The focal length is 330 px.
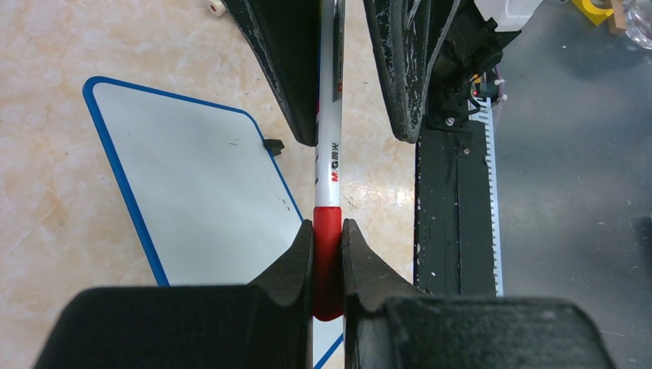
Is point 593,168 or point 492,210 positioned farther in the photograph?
point 593,168

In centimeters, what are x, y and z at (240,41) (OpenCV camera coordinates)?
(-13.8, -21.7, 49.9)

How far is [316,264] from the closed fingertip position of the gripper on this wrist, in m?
0.057

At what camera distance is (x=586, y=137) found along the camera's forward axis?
575 millimetres

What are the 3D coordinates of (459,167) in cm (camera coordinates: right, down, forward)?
(19.6, -2.7, 50.7)

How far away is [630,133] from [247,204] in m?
0.690

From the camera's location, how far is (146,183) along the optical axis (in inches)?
9.89

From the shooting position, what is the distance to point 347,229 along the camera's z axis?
127 millimetres

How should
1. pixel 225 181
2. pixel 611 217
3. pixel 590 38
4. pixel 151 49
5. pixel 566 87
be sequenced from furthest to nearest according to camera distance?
pixel 590 38, pixel 566 87, pixel 611 217, pixel 151 49, pixel 225 181

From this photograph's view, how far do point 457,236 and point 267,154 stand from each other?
0.954 feet

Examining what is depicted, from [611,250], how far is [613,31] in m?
0.459

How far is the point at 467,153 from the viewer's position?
1.685 feet

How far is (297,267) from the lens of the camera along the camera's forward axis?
90 mm

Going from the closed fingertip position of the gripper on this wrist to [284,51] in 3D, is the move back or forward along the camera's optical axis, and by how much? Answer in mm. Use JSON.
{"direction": "back", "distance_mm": 33}

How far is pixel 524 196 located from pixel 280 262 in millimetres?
527

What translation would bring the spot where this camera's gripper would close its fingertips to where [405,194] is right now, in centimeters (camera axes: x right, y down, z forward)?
(10.7, -0.6, 33.3)

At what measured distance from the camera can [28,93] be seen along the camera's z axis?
1.370 ft

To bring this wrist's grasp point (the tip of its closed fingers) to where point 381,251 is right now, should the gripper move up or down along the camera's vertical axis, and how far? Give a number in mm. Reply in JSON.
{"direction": "down", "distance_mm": 72}

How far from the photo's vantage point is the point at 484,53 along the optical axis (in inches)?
16.97

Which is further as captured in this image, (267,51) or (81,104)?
(81,104)

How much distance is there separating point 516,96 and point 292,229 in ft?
1.499

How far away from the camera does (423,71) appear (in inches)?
4.48

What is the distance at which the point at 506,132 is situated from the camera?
545 mm

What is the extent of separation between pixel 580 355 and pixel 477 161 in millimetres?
531

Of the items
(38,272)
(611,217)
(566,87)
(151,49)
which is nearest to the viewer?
(38,272)

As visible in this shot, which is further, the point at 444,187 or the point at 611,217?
the point at 611,217

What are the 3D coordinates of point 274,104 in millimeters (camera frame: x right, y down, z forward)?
(-82, -117, 481)
